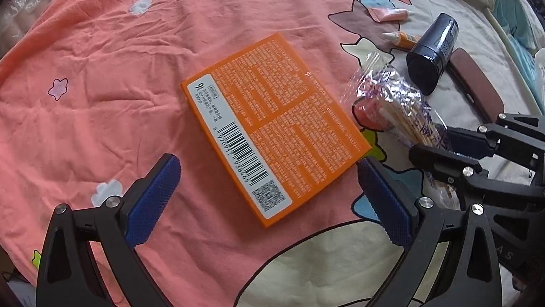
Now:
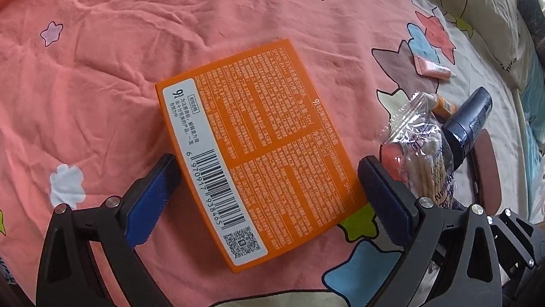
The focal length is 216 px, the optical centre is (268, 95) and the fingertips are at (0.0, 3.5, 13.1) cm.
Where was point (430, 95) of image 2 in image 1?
[391, 33]
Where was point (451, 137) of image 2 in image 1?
[421, 58]
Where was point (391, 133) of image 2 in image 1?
[364, 71]
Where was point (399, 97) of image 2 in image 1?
[363, 44]
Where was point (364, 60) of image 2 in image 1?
[323, 25]
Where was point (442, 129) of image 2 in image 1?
[409, 55]
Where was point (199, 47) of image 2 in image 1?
[190, 56]
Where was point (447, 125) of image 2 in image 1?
[413, 50]
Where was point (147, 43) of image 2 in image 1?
[147, 67]
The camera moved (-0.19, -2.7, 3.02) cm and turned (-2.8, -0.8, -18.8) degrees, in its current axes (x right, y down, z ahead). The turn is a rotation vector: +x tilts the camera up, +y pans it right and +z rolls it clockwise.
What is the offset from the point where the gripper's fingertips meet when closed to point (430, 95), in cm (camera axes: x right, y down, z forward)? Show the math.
Match in image 1: (391, 33)
Lens distortion: too large to triangulate
Depth ~ 14.9 cm
Right of the camera ~ 14.0 cm
Down from the camera ~ 0.0 cm
Offset = (right, down, depth) - fingertips = (14.0, 0.0, 14.9) - (0.0, 3.5, 13.1) = (14.0, -3.5, 1.8) cm
Would the fingertips close on that exact spot? no
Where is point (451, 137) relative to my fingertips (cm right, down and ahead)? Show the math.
Match in image 1: (421, 58)
Lens distortion: too large to triangulate
Depth ~ 11.7 cm
Right of the camera ~ 13.8 cm
Down from the camera ~ 3.2 cm
Offset = (right, down, depth) - fingertips = (13.8, 3.2, 11.7) - (0.0, 3.5, 13.1) = (13.8, -0.3, -1.4) cm
Would the fingertips close on that exact spot? no
